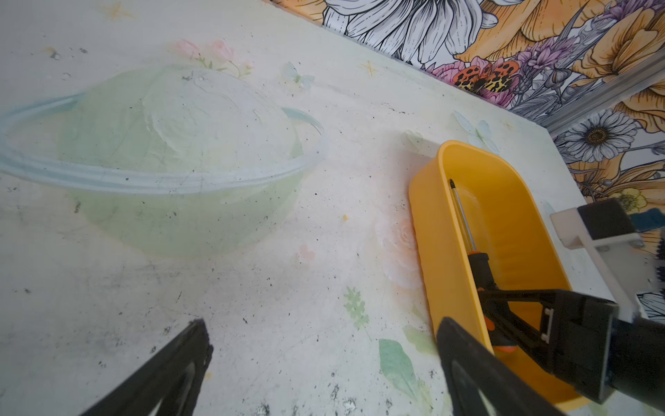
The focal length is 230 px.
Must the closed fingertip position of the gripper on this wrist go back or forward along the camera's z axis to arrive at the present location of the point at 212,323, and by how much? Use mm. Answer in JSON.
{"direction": "forward", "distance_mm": 80}

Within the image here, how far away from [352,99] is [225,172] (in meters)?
0.217

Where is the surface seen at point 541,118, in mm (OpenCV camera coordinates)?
(625, -222, 670)

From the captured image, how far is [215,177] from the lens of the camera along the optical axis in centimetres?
21.8

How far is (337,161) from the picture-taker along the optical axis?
28.7 cm

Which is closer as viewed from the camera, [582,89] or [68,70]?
[68,70]

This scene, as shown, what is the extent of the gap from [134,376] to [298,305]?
5.74 inches

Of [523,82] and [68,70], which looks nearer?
[68,70]

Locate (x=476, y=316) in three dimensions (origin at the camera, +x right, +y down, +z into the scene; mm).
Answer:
(129, 92, 198)

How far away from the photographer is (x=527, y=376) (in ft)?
0.842

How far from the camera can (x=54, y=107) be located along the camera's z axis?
18.7cm

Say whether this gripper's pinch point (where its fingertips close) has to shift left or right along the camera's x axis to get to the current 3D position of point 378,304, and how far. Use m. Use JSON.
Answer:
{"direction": "right", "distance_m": 0.054}

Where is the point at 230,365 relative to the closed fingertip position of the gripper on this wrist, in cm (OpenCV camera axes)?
(-6.7, 6.0, 7.4)

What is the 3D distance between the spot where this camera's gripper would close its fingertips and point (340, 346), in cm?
13.0

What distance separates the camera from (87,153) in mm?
184

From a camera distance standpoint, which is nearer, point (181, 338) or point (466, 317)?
point (181, 338)

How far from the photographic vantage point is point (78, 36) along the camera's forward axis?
0.716 feet

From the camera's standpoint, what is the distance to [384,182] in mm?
305

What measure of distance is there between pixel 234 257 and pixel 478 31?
0.569 metres

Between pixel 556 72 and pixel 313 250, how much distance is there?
710 millimetres

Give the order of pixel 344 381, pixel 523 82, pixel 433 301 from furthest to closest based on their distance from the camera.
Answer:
pixel 523 82 > pixel 433 301 > pixel 344 381

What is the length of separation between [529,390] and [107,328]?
0.217 meters

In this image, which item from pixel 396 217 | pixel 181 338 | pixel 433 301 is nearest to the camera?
pixel 181 338

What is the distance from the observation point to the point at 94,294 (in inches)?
6.09

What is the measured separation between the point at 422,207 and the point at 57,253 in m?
0.321

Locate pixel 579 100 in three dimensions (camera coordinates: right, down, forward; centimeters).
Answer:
(66.7, -24.5, 60.9)

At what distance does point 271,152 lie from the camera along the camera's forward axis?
254 millimetres
